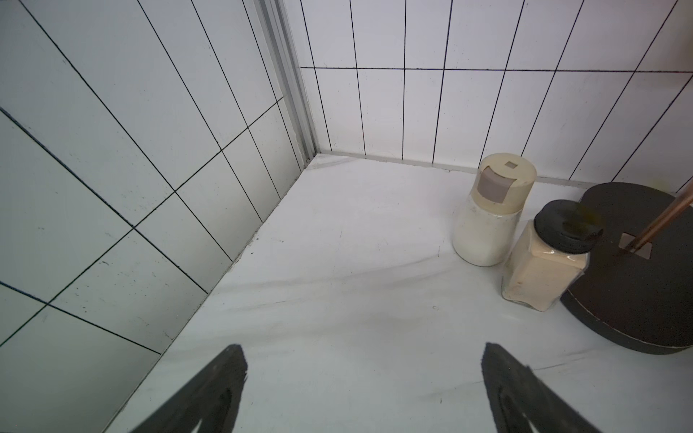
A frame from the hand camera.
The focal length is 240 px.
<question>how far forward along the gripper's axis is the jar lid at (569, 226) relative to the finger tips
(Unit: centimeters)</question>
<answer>Approximately 9.7 centimeters.</answer>
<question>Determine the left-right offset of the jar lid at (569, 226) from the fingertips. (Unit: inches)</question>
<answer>6.3 inches to the right.</answer>
